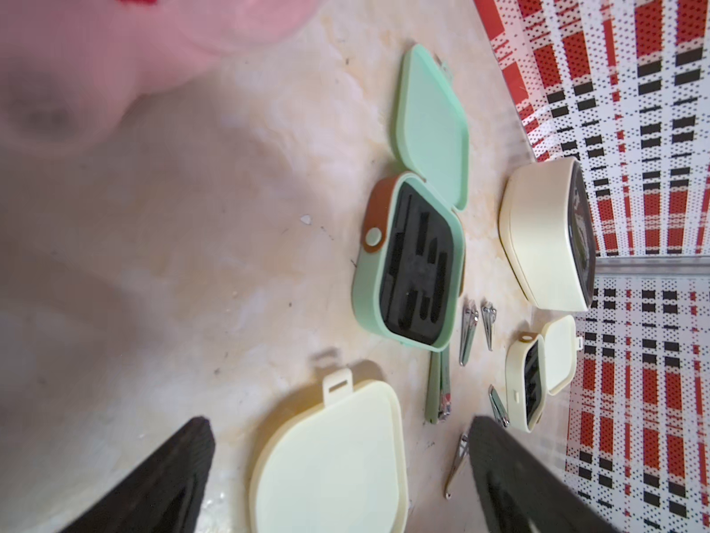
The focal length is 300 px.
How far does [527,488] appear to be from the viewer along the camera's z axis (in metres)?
0.07

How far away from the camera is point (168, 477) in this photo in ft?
0.23

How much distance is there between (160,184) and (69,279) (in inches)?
1.71

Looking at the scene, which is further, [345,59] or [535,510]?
[345,59]

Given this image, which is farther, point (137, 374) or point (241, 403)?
point (241, 403)

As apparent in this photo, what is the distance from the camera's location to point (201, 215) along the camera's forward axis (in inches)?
4.89

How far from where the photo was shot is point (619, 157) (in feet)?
1.80

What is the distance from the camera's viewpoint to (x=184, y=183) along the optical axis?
0.12 metres

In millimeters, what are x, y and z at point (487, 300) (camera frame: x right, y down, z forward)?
(152, 37, 357)

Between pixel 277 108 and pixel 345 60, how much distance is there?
0.221 feet

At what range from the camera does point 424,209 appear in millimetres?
235

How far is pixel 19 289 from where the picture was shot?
0.278 ft

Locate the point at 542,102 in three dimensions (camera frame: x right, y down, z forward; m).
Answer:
(0.298, -0.246, 0.496)

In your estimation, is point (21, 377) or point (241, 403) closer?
point (21, 377)

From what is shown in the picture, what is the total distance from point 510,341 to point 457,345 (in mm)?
154

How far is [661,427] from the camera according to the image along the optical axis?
0.66 metres

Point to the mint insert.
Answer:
(415,262)

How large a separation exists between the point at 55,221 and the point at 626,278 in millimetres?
1039
